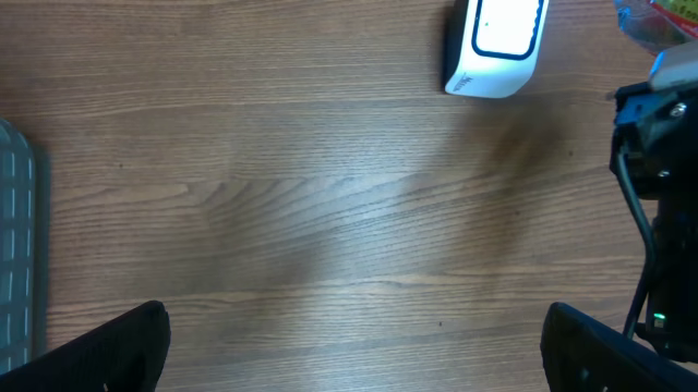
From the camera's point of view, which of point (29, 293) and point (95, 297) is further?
point (95, 297)

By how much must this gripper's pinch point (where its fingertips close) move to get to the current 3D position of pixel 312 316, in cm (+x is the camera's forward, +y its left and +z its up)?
(31.0, 4.3, -10.3)

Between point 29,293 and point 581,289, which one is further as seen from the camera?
point 581,289

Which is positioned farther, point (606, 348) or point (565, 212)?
point (565, 212)

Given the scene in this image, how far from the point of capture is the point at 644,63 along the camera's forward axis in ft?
1.577

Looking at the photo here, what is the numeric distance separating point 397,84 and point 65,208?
400mm

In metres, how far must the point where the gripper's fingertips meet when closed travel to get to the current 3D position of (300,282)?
0.323

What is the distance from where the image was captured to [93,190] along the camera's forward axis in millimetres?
385

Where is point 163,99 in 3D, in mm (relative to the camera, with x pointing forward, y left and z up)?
(400, 214, 111)

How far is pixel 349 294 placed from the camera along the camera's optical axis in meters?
0.412

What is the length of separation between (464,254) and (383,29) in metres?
0.294

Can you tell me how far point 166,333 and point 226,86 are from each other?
37.1cm

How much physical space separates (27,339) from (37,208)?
13.4cm

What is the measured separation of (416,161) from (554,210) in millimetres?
193

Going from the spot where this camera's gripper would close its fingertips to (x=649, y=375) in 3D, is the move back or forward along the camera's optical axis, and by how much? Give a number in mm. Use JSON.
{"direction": "back", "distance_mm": 34}

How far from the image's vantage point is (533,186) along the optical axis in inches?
17.70

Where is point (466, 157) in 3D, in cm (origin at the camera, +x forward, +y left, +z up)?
(44.0, -14.3, 5.0)

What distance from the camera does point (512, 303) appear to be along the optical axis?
437mm

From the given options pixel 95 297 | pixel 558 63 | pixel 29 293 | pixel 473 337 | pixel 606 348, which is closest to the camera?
pixel 606 348

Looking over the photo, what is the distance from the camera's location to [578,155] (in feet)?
1.509

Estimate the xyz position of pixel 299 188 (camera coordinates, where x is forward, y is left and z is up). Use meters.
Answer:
(0.413, 0.060, 0.010)

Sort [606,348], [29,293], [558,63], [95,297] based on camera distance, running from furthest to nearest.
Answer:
[558,63]
[95,297]
[29,293]
[606,348]

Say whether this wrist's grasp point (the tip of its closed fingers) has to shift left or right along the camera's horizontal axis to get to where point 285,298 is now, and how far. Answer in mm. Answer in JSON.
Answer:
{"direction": "left", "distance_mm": 74}

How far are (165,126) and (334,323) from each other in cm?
29.6

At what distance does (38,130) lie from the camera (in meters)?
0.382

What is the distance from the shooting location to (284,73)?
16.48 inches

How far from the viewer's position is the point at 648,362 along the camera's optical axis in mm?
65
